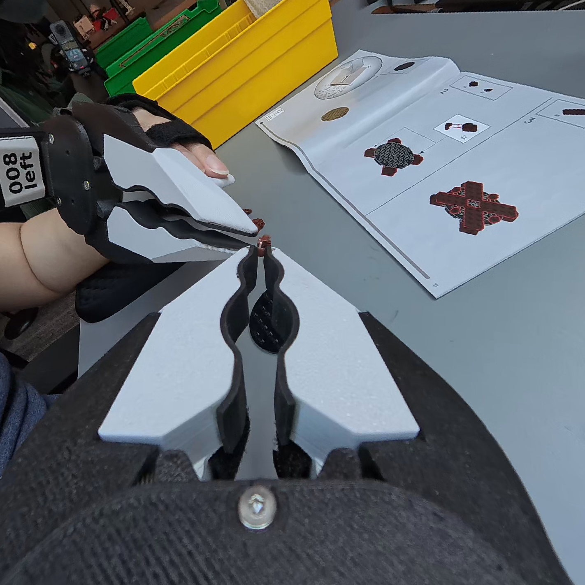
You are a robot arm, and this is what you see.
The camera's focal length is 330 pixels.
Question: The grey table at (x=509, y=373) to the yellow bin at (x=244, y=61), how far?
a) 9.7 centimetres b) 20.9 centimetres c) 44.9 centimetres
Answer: c

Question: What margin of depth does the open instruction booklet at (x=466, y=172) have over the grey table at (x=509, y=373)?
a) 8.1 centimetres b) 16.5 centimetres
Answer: a

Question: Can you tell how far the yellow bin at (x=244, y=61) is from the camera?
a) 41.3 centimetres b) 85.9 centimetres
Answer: a

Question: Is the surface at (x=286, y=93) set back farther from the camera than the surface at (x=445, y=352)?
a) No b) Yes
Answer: b

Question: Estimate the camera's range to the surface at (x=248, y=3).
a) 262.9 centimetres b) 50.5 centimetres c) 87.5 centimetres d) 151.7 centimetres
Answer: b

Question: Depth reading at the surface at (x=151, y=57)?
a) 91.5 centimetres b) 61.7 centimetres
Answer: b

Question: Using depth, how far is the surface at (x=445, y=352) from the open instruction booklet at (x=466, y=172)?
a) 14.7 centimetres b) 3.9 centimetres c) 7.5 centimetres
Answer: a

